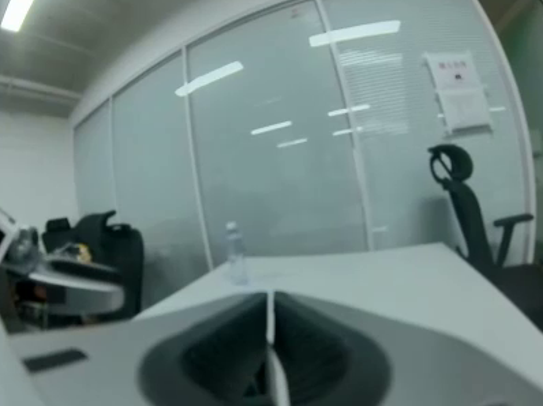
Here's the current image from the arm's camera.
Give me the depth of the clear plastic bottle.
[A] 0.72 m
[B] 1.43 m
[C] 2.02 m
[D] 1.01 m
[A] 0.72 m

